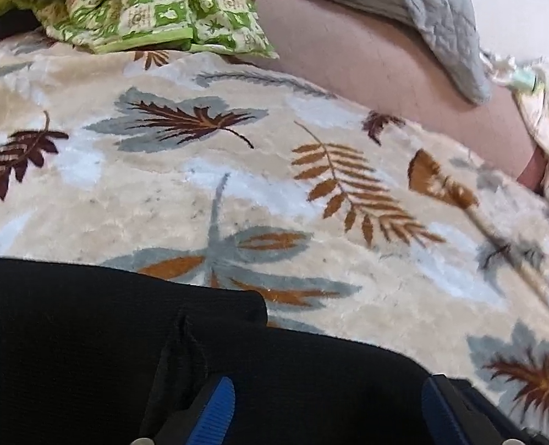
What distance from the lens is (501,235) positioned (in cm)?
36.9

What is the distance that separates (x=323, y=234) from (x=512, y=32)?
2.831 ft

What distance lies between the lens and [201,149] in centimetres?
27.0

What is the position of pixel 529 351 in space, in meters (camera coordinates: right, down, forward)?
(0.216, 0.102, 0.216)

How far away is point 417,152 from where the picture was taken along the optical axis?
17.89 inches

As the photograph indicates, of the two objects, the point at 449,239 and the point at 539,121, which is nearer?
the point at 449,239

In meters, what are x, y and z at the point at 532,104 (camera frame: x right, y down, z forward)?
(0.528, -0.291, 0.553)

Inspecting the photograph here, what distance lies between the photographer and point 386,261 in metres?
0.245

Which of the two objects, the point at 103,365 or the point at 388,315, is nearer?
the point at 103,365

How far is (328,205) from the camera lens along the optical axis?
0.272 meters

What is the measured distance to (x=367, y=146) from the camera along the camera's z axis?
40.0 cm

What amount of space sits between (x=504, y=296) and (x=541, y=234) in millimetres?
274

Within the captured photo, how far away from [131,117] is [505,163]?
27.18 inches

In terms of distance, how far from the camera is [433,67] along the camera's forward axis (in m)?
0.536

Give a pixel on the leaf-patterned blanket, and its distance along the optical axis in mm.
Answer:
(191, 192), 227 mm

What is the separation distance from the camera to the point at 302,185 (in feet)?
0.913

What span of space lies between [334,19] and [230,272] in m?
0.519
